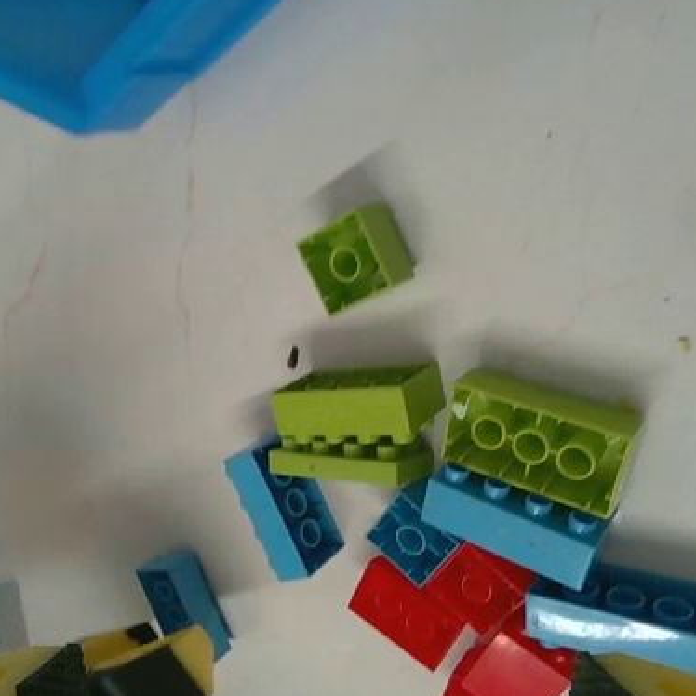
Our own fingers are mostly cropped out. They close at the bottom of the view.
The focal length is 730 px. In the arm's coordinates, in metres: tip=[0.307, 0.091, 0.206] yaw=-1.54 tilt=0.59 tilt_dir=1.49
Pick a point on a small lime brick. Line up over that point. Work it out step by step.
Small lime brick: pixel (358, 257)
Where the gripper would land: (650, 332)
Error right in the image ≈ -0.099 m
Error up in the image ≈ 0.017 m
Image right, in the arm's axes = (cos(yaw), sin(yaw)) = (cos(-1.54), sin(-1.54)) = (0.031, -1.000)
Image up, in the arm's axes = (-sin(yaw), cos(yaw)) = (1.000, 0.031)
Move = error right * image right + error up * image up = -0.099 * (0.031, -1.000) + 0.017 * (1.000, 0.031) = (0.014, 0.100) m
Goal = tip + move = (0.307, 0.091) + (0.014, 0.100) = (0.321, 0.191) m
Length of the move = sqrt(0.014^2 + 0.100^2) = 0.101 m
Lined up before the move (within 0.02 m)? 0.101 >= 0.02, so no
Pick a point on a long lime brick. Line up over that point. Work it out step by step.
Long lime brick: pixel (358, 427)
Where the gripper would land: (650, 332)
Error right in the image ≈ -0.093 m
Error up in the image ≈ -0.046 m
Image right, in the arm's axes = (cos(yaw), sin(yaw)) = (cos(-1.54), sin(-1.54)) = (0.031, -1.000)
Image up, in the arm's axes = (-sin(yaw), cos(yaw)) = (1.000, 0.031)
Move = error right * image right + error up * image up = -0.093 * (0.031, -1.000) + (-0.046) * (1.000, 0.031) = (-0.049, 0.092) m
Goal = tip + move = (0.307, 0.091) + (-0.049, 0.092) = (0.258, 0.183) m
Length of the move = sqrt((-0.049)^2 + 0.092^2) = 0.104 m
Lined up before the move (within 0.02 m)? 0.104 >= 0.02, so no
